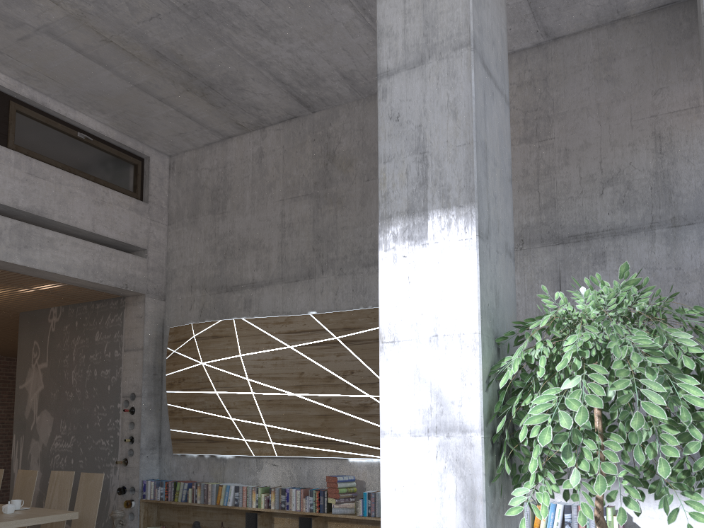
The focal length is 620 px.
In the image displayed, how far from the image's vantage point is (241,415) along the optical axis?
21.7 ft

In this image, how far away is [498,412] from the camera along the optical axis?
7.43ft

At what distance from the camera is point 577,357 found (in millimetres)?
1977

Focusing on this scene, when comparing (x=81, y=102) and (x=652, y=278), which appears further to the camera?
(x=81, y=102)

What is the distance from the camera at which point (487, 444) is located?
2134 mm

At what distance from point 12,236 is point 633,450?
20.2 ft

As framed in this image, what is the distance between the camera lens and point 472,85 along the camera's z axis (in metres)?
2.44

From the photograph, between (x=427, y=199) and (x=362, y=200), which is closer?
(x=427, y=199)

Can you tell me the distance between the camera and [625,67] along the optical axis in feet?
18.5

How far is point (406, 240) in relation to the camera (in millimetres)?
2429

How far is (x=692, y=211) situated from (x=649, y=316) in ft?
11.1

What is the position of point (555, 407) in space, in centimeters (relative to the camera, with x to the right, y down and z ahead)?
(63, 44, 188)

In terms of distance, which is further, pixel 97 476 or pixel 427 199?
pixel 97 476

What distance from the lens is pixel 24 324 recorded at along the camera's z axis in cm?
867

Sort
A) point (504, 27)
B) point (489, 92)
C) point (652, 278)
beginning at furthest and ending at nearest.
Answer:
point (652, 278) → point (504, 27) → point (489, 92)

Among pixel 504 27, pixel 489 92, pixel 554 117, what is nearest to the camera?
pixel 489 92

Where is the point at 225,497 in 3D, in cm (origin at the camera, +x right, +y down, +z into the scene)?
(-136, 248, 635)

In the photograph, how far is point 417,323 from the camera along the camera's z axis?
7.63 feet

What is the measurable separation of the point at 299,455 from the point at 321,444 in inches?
12.3

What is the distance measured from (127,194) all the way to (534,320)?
650 centimetres

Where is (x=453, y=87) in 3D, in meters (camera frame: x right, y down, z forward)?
(0.38, -0.66, 2.48)

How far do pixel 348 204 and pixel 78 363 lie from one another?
4155 millimetres

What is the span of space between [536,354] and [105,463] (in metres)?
6.66
